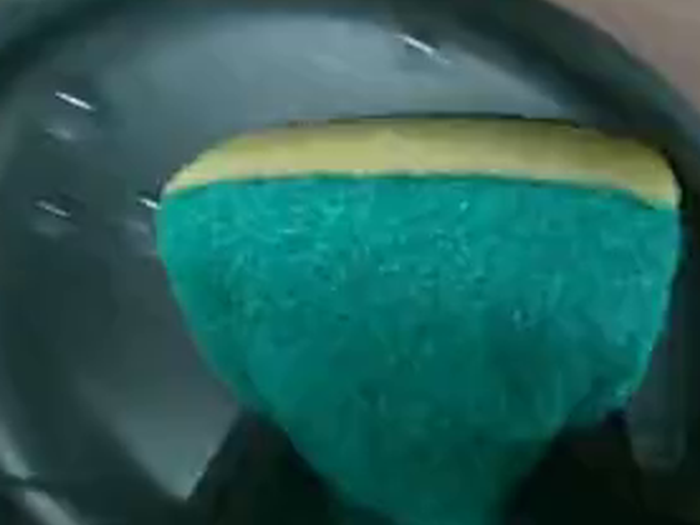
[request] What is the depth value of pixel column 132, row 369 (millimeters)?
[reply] Approx. 191mm
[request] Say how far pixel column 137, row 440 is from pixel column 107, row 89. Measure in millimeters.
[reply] Approx. 70mm
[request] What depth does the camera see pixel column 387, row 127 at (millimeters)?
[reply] Approx. 141mm
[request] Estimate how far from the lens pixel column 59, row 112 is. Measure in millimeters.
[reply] Approx. 169mm
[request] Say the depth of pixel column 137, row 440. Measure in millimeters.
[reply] Approx. 199mm
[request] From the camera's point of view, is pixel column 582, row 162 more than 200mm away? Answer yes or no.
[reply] No
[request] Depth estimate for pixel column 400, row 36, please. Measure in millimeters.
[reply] Approx. 148mm
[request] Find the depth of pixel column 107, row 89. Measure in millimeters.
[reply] Approx. 166mm
